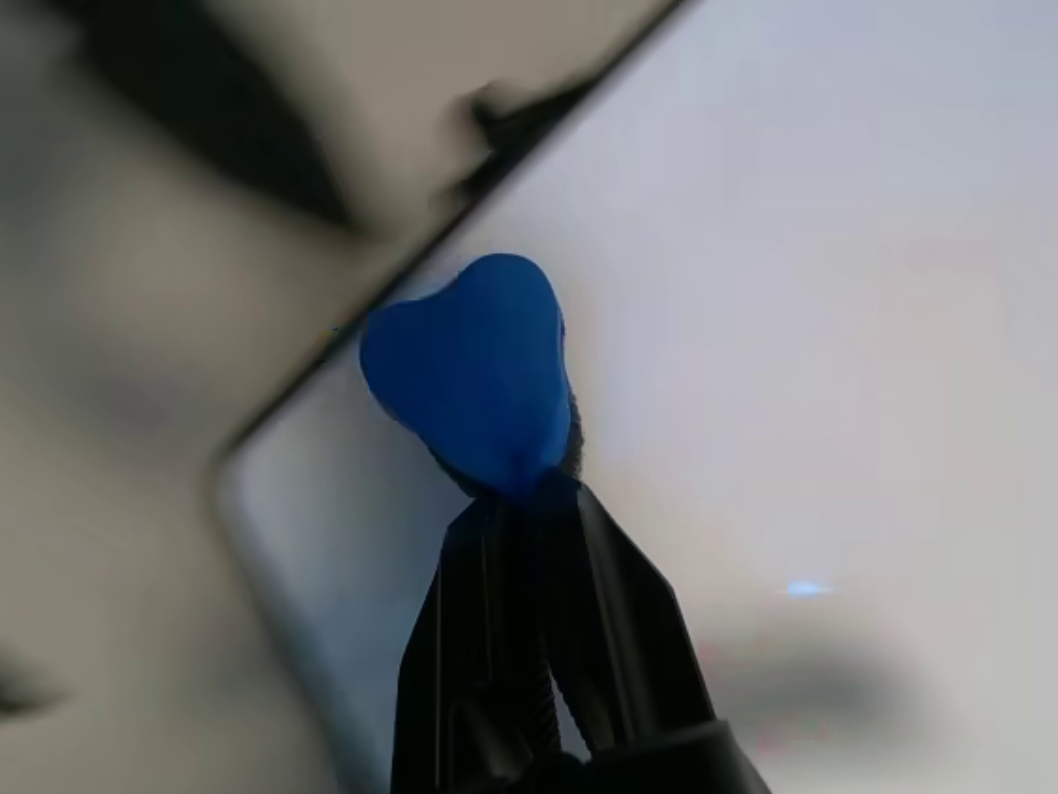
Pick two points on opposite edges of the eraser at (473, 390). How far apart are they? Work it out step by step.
True size ≈ 3.1 cm
Opposite edges: (404, 426), (563, 345)
Size in pixels = √((563 - 404)² + (426 - 345)²) = 178 px
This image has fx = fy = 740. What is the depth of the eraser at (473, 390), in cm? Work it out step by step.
Distance from the camera = focal length × true size / size in pixels = 740 × 3.1 / 178 = 12.9 cm
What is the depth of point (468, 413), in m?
0.126
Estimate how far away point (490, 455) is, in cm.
12.4
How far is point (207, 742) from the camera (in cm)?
18.6
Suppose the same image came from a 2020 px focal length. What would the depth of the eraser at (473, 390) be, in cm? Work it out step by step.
Distance from the camera = focal length × true size / size in pixels = 2020 × 3.1 / 178 = 35.2 cm
